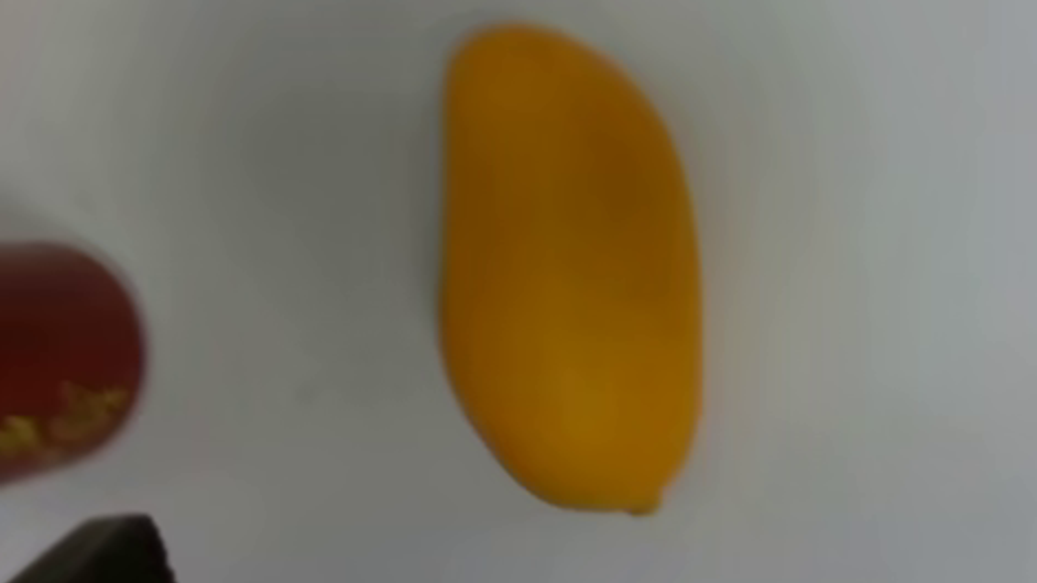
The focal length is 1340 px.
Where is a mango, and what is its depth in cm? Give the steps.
Location: (569, 265)
Opposite edges: (571, 38), (571, 507)
Size in the image = 507 - 38 = 469 px
Physical size ≈ 11.8 cm
Depth = focal length * physical size / size in the image = 1340 * 11.8 / 469 = 33.7 cm
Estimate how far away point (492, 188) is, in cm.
32.1
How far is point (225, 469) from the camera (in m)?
0.372
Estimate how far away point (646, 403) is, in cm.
32.4
